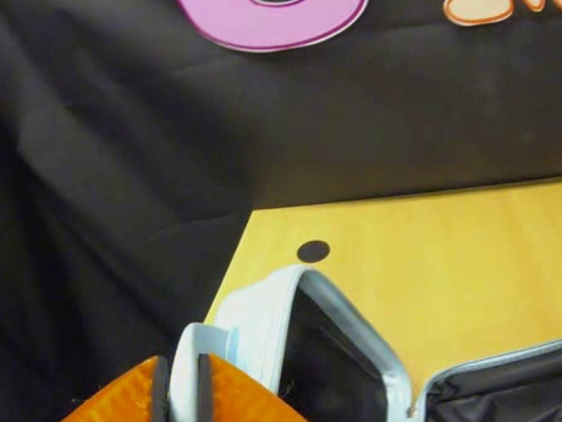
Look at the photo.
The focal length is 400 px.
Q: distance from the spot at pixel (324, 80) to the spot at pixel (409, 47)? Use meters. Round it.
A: around 0.14 meters
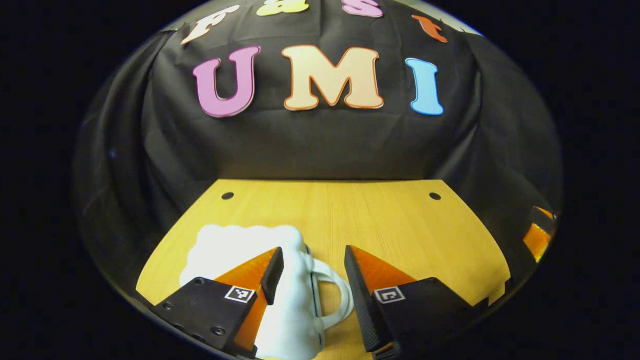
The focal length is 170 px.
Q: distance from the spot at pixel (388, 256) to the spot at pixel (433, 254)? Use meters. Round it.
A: around 0.16 meters
